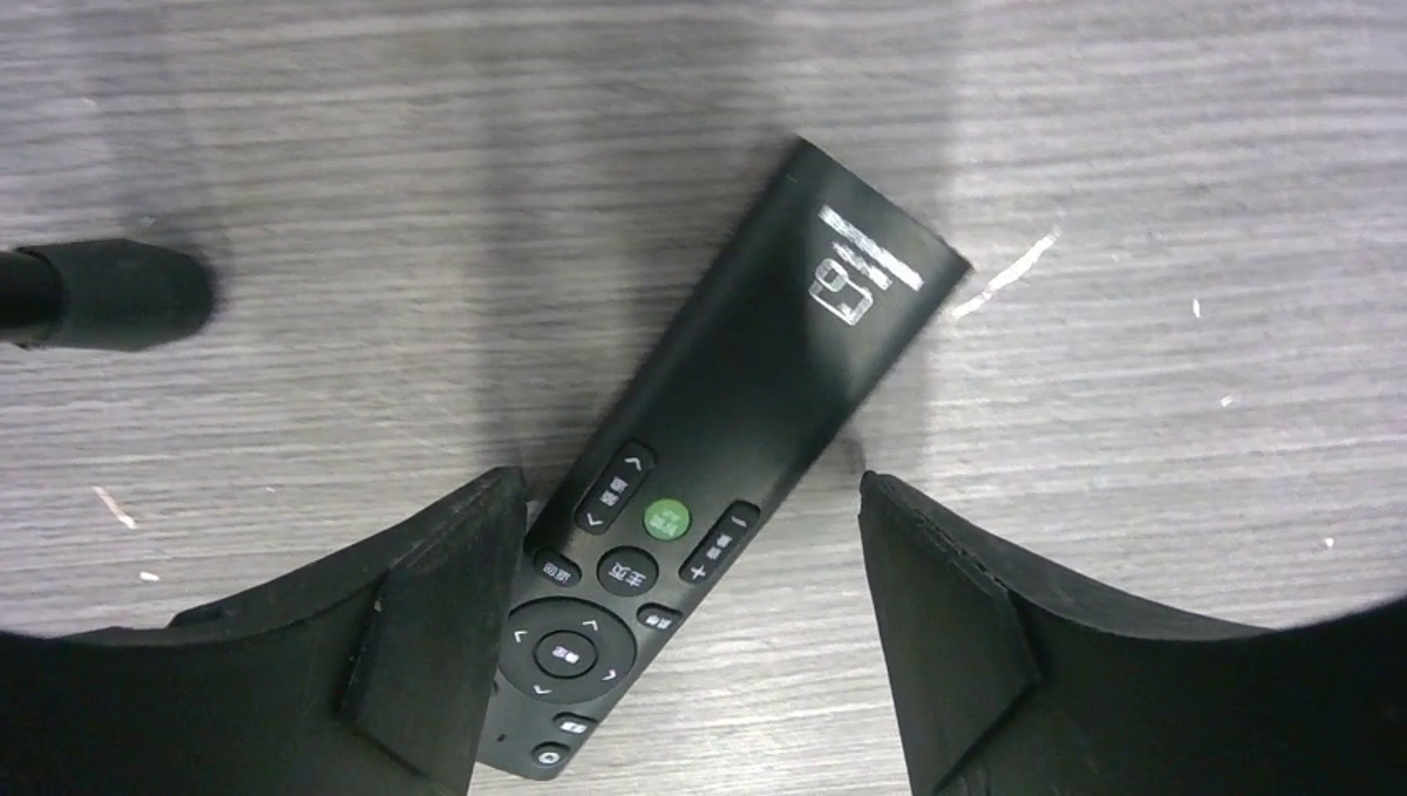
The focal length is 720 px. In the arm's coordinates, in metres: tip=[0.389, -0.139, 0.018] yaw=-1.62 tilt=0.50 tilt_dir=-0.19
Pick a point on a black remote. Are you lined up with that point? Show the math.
Black remote: at (828, 282)
Spot straight below the gripper: (688, 488)
Offset right in the picture ≈ 0.024 m
Offset up in the picture ≈ 0.045 m
Picture right, in the arm's axes = (cos(yaw), sin(yaw)) = (cos(-1.62), sin(-1.62)) = (-0.049, -0.999)
Picture up, in the arm's axes = (-sin(yaw), cos(yaw)) = (0.999, -0.049)
Move = offset right * picture right + offset up * picture up = 0.024 * (-0.049, -0.999) + 0.045 * (0.999, -0.049) = (0.044, -0.026) m
Goal = tip + move = (0.389, -0.139) + (0.044, -0.026) = (0.433, -0.165) m
Length of the move = sqrt(0.044^2 + (-0.026)^2) = 0.051 m
Lined up (within 0.02 m)? 0.051 >= 0.02, so no
